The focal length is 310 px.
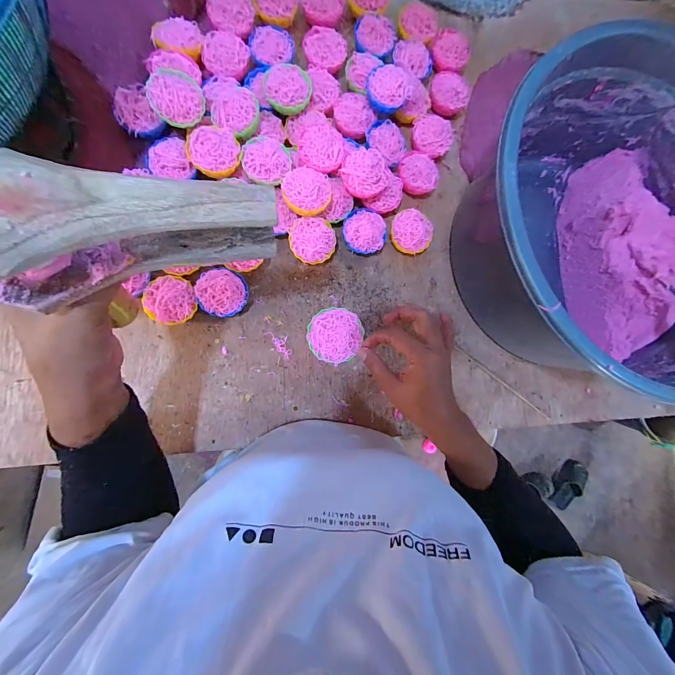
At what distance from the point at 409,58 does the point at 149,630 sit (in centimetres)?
65.8

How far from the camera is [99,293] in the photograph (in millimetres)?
200

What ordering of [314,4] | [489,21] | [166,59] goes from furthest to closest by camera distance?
[489,21] > [314,4] > [166,59]

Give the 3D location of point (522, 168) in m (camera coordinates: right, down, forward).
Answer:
(0.294, -0.268, 0.484)

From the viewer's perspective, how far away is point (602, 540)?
1.297m

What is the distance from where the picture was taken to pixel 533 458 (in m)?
1.323

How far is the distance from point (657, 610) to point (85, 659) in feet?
5.059

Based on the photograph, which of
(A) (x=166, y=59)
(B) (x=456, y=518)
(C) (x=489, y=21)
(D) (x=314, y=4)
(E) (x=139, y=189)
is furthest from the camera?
(C) (x=489, y=21)

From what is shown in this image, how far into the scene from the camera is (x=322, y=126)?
0.388 meters

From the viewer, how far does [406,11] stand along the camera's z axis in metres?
0.443

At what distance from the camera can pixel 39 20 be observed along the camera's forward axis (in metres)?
0.289

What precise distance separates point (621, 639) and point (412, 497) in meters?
0.153

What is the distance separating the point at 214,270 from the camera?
375mm

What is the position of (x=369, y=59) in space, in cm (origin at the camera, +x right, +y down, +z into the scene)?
(4.5, -38.9, 42.7)

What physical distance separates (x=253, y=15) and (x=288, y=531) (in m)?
0.619

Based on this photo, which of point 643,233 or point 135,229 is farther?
point 643,233

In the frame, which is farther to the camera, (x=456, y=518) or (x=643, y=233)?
(x=643, y=233)

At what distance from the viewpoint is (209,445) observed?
0.385m

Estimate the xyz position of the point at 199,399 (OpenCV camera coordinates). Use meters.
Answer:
(-0.176, 0.080, 0.390)

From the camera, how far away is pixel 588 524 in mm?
1306

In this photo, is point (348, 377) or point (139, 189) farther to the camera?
point (348, 377)

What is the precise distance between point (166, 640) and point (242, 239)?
0.784 ft

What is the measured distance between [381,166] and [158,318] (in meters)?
0.336
